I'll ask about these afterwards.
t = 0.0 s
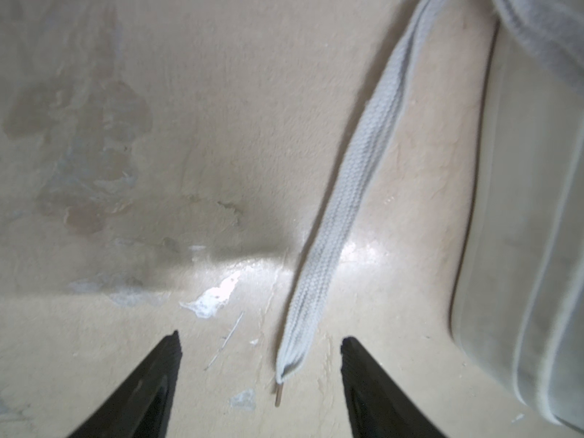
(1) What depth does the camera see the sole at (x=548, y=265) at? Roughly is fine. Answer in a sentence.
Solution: From where the picture was taken, the sole at (x=548, y=265) is about 0.11 metres away.
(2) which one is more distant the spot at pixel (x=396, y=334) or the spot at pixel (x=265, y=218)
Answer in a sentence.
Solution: Given the spot at pixel (x=396, y=334) and the spot at pixel (x=265, y=218), the farther one from the lens is the spot at pixel (x=396, y=334).
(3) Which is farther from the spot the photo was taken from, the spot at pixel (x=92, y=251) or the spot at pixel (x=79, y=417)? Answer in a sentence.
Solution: Between the spot at pixel (x=79, y=417) and the spot at pixel (x=92, y=251), the one that lies farther from the camera is the spot at pixel (x=79, y=417).
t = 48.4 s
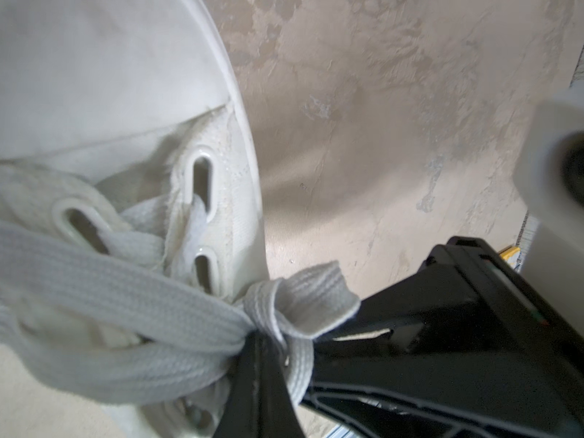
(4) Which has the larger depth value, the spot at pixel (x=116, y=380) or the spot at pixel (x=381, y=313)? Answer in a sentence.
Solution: In this photo, of the spot at pixel (x=116, y=380) and the spot at pixel (x=381, y=313), the more distant one is the spot at pixel (x=381, y=313).
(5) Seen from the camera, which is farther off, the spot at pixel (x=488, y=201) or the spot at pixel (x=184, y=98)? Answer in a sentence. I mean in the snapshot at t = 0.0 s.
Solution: Of the spot at pixel (x=488, y=201) and the spot at pixel (x=184, y=98), the more distant from the viewpoint is the spot at pixel (x=488, y=201).
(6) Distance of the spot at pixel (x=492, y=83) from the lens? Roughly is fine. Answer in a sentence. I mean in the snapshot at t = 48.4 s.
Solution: The camera sees the spot at pixel (x=492, y=83) at a depth of 0.27 metres.
